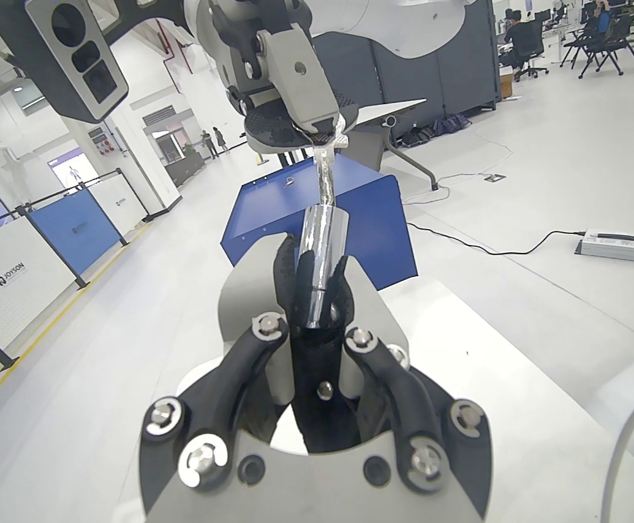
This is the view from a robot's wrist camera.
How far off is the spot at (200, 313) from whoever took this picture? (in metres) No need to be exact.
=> 2.12 metres
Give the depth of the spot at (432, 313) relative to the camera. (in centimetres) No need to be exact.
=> 54 centimetres
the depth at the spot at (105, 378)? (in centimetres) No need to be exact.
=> 182 centimetres
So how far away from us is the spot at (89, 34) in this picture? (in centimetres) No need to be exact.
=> 14 centimetres
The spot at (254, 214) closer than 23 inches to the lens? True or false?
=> false
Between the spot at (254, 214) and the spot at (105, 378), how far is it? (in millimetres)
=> 1823 millimetres
